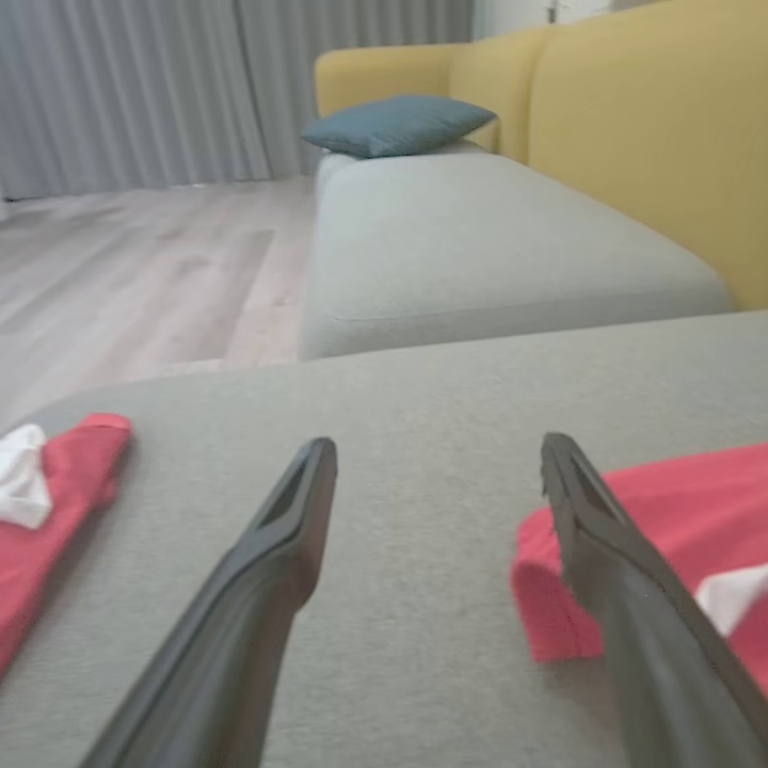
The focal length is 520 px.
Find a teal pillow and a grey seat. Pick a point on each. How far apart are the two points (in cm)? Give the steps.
Teal pillow: pixel (410, 124), depth ≈ 156.7 cm
Grey seat: pixel (415, 689), depth ≈ 19.8 cm
Gap in the image plane ≈ 96.8 cm
Depth gap = 156.7 - 19.8 = 136.9 cm
Distance = sqrt(gap in the image plane^2 + depth gap^2) = sqrt(96.8^2 + 136.9^2) = 167.7 cm
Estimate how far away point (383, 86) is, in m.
2.506
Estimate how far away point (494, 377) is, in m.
0.391
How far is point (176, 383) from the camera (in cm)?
42.8
